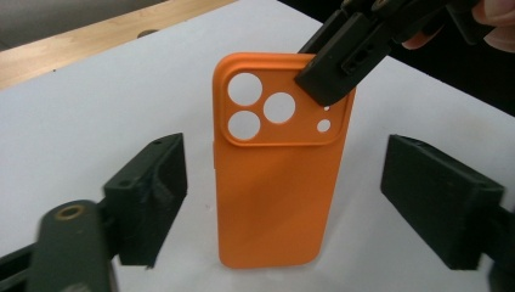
* **depth at the case located at (276, 164):** 151 millimeters
* **the case located at (276, 164) breadth:** 73 millimeters
